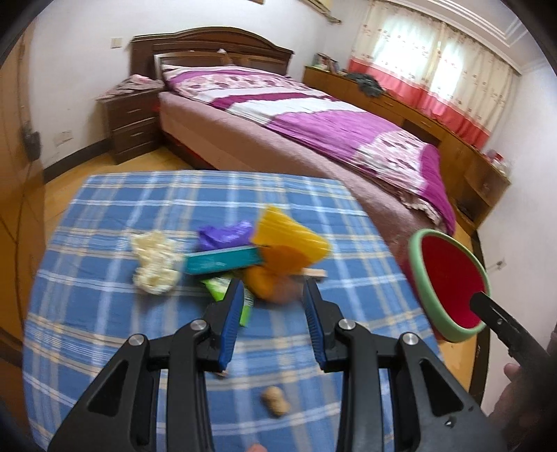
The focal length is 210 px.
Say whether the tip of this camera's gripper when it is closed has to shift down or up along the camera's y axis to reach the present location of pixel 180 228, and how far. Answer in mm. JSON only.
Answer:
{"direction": "up", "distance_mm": 36}

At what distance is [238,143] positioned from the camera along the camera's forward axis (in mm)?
927

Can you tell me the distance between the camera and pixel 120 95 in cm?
95.8

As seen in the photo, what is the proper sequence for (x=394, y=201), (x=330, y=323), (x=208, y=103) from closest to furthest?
(x=330, y=323) → (x=394, y=201) → (x=208, y=103)

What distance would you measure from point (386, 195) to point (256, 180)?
0.517 metres

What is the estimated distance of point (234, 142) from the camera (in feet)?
3.083

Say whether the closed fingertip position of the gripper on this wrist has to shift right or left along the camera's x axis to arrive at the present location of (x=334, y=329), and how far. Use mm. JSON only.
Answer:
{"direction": "right", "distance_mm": 23}

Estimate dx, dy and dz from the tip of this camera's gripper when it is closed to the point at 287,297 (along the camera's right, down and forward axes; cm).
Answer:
(1.2, 4.0, 9.5)

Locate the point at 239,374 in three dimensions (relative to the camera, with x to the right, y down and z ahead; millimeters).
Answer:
(-35, 138, 167)

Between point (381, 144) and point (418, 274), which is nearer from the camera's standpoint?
point (418, 274)

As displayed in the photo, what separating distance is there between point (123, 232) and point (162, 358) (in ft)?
0.836

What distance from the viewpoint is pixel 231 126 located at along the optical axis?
923 mm

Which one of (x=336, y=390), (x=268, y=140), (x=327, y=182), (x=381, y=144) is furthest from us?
(x=381, y=144)

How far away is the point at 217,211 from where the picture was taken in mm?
315

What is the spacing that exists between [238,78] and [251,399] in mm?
2060

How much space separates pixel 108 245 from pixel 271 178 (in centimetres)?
31.3

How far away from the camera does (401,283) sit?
0.289m

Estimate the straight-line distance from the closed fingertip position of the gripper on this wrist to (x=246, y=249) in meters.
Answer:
0.092

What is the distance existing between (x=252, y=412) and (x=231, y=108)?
3.955ft

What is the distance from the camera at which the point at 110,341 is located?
0.484ft

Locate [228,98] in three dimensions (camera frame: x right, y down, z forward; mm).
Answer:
(-292, -797, 1097)

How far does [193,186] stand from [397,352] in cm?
36.3

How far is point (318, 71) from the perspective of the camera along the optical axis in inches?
102.13

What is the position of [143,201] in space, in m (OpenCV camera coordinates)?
(-0.213, -0.045, 0.293)

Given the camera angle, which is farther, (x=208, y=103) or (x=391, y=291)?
(x=208, y=103)

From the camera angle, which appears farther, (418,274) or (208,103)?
(208,103)

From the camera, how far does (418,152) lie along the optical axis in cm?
107.9
